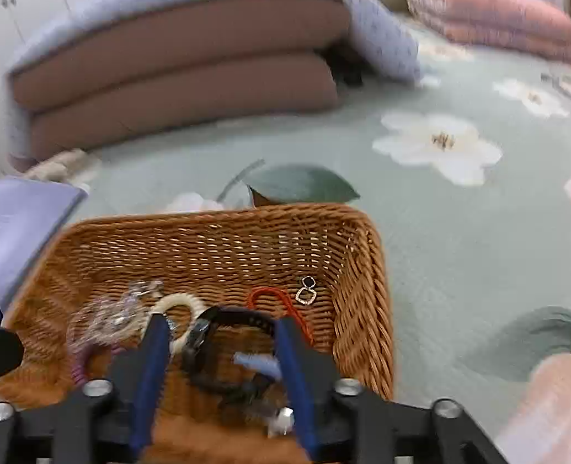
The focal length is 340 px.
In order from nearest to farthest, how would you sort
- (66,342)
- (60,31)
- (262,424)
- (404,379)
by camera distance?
(262,424)
(404,379)
(66,342)
(60,31)

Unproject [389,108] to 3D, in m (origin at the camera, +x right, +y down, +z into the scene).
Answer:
(0.179, -0.201, 0.519)

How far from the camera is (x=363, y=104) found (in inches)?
21.26

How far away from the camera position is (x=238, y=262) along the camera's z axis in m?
0.27

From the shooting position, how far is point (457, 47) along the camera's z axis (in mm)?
825

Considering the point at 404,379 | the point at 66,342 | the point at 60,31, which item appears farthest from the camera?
the point at 60,31

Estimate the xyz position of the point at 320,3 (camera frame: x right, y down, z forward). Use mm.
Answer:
(71, -351, 440)

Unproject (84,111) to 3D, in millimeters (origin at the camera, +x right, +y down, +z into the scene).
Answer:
(-346, -219, 497)

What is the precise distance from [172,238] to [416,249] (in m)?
0.22

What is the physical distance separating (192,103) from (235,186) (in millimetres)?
206

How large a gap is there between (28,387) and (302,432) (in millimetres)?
234

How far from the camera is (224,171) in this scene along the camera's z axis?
0.43 meters

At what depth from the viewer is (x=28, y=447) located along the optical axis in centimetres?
5.2

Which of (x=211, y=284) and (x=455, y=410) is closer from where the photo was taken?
(x=455, y=410)

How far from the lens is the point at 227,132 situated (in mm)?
513

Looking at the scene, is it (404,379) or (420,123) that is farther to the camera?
(420,123)

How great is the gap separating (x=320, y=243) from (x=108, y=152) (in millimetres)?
460

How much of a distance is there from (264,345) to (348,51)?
54.3 cm

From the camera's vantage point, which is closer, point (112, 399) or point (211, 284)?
point (112, 399)

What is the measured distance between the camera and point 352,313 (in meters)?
0.22

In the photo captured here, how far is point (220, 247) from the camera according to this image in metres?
0.27

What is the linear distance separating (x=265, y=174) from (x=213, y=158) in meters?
0.09

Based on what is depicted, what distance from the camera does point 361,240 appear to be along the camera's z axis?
0.23 metres
